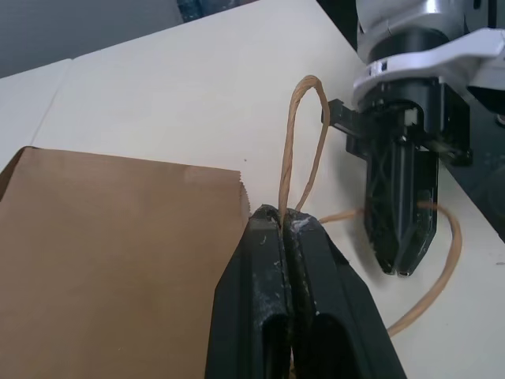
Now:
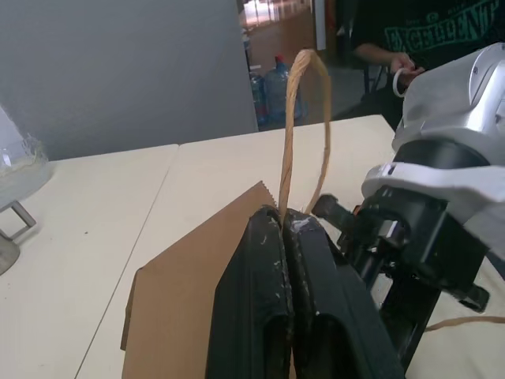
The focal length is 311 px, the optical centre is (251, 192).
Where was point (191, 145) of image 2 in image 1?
[86, 56]
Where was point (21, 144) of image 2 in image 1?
out of view
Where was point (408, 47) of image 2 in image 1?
out of view
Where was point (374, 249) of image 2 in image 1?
moved
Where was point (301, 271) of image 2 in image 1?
on the gripper
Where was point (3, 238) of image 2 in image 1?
out of view
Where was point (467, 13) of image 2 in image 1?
out of view
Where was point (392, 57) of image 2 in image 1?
out of view
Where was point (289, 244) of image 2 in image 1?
on the gripper
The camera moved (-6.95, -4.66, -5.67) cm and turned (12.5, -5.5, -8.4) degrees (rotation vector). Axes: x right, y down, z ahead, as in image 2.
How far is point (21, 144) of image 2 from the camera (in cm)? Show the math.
In image 1: out of view, so can't triangulate
Depth ≈ 63.3 cm
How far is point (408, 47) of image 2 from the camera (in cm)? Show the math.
In image 1: out of view, so can't triangulate
Depth ≈ 93.5 cm
